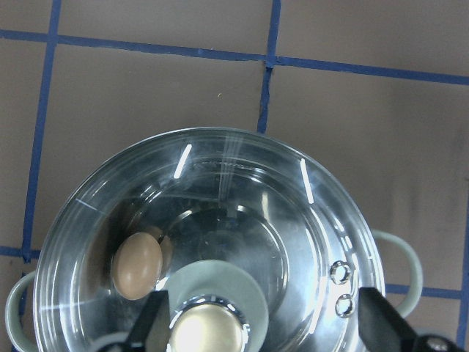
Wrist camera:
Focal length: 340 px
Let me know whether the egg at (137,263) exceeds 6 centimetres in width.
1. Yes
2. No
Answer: 2
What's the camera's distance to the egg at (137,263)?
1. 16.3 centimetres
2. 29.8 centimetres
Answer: 2
